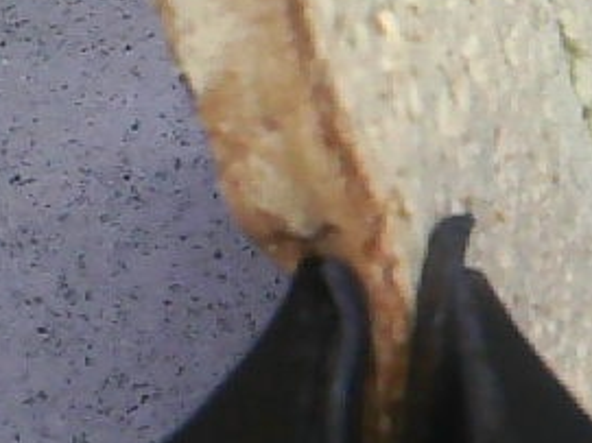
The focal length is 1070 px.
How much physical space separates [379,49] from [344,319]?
1.31 inches

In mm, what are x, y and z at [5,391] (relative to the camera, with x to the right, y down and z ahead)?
(-81, 47, 320)

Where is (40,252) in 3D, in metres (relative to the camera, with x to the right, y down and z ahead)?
(-0.077, 0.009, 0.341)

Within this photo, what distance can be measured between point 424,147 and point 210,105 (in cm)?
2.7

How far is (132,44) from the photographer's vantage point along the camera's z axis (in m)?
0.381

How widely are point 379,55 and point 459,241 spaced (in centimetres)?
2.4

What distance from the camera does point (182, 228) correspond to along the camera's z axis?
35.0 cm

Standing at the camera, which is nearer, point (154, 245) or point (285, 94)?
point (285, 94)

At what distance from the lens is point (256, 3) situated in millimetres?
113

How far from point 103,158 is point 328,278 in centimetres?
25.5

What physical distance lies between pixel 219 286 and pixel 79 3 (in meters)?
0.121

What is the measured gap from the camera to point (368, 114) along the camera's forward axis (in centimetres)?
11.9

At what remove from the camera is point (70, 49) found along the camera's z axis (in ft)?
1.237

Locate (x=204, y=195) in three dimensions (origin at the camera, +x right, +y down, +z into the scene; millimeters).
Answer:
(-30, -9, 356)

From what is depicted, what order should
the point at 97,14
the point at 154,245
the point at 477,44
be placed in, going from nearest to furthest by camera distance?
the point at 477,44 → the point at 154,245 → the point at 97,14

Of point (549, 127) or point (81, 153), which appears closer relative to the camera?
point (549, 127)

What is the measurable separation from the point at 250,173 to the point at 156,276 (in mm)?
228

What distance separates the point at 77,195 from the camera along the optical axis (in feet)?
1.152

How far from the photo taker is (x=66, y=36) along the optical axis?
0.379 metres

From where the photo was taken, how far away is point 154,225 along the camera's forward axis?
349 mm

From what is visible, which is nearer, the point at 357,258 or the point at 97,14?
the point at 357,258

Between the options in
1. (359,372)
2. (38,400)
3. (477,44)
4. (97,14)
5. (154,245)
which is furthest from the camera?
(97,14)

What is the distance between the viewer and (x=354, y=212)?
0.115 meters
